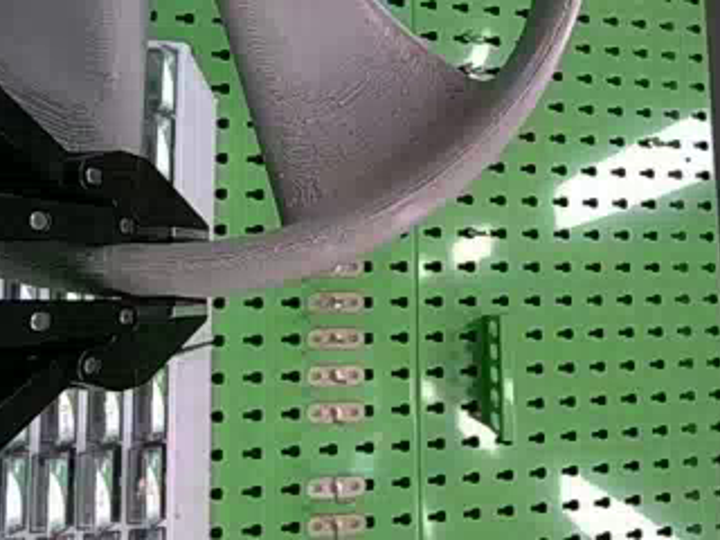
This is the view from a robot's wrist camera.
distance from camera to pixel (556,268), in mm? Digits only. 682
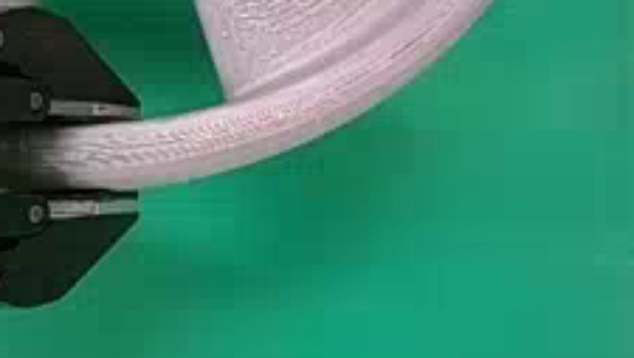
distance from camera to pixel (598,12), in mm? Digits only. 422
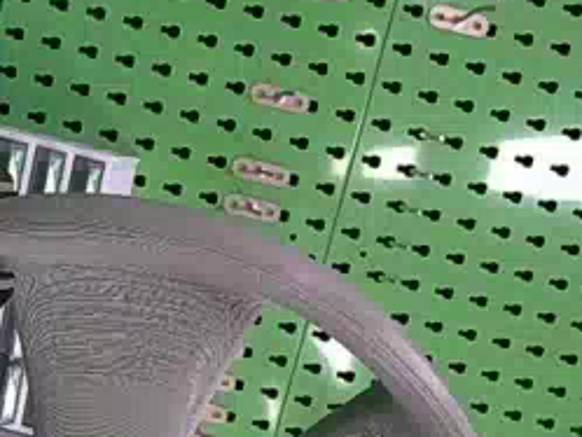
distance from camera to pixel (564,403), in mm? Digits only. 741
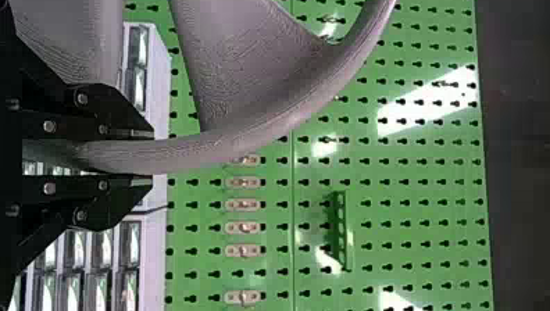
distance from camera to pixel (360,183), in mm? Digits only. 682
